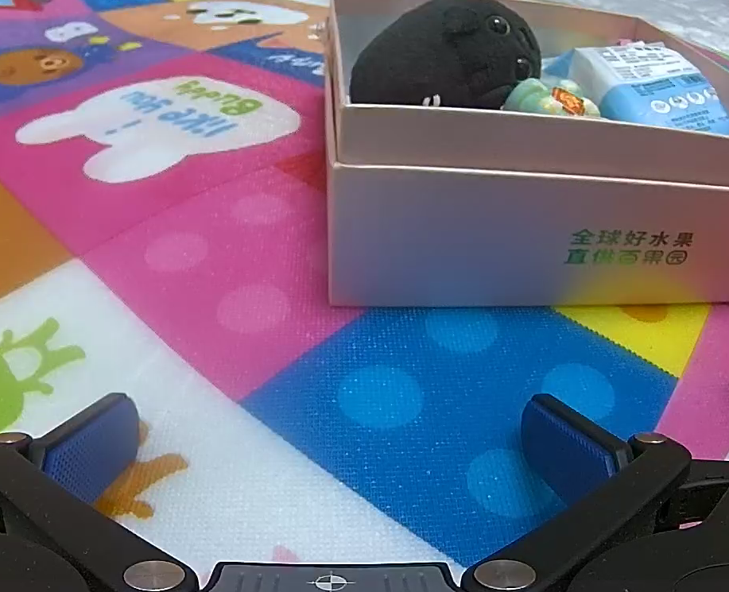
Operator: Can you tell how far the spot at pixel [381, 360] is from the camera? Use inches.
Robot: around 6.8 in
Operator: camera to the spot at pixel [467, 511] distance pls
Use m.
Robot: around 0.133 m
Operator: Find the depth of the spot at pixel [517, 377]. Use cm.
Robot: around 17.0 cm
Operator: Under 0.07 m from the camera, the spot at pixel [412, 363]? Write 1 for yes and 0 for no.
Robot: 0
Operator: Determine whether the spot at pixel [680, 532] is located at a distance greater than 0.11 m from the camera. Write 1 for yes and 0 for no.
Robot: 0
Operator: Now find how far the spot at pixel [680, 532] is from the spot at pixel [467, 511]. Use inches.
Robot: around 2.8 in
